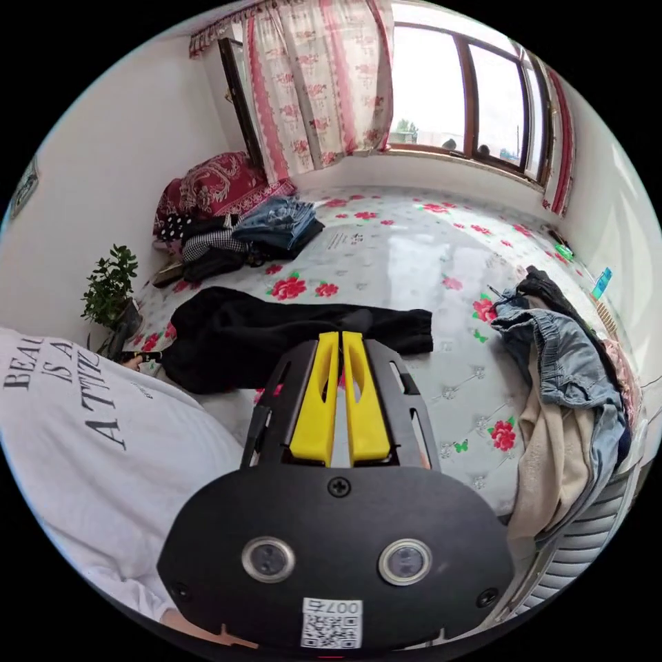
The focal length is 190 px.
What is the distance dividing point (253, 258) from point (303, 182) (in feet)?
5.823

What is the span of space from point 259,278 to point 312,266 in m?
0.341

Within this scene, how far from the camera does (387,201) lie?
5.606 feet

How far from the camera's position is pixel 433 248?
110.3 cm

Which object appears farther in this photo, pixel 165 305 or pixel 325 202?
pixel 325 202

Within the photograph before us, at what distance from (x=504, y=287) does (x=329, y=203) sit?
1.857m

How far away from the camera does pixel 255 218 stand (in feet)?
3.540

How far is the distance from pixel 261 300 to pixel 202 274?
28.42 inches

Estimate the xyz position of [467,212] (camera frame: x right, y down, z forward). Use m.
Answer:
(1.382, -1.304, 1.474)

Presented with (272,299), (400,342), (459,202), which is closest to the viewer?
(400,342)

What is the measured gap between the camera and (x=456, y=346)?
0.688 m

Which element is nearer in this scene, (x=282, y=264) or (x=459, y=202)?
(x=282, y=264)

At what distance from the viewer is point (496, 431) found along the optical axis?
47.7 centimetres

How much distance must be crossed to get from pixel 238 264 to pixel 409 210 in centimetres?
157.3

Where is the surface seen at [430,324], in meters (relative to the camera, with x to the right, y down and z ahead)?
(0.380, -0.056, 0.708)

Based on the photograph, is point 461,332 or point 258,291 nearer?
point 461,332

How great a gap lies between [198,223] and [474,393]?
1949 millimetres

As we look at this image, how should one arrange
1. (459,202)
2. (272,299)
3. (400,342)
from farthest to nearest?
1. (459,202)
2. (272,299)
3. (400,342)

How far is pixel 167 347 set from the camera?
82.5cm

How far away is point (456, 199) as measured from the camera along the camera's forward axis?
5.478 feet

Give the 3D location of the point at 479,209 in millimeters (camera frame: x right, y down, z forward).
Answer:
(1667, -1470, 1543)

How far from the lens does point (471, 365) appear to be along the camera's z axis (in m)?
0.631

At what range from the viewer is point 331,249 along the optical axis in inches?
47.77
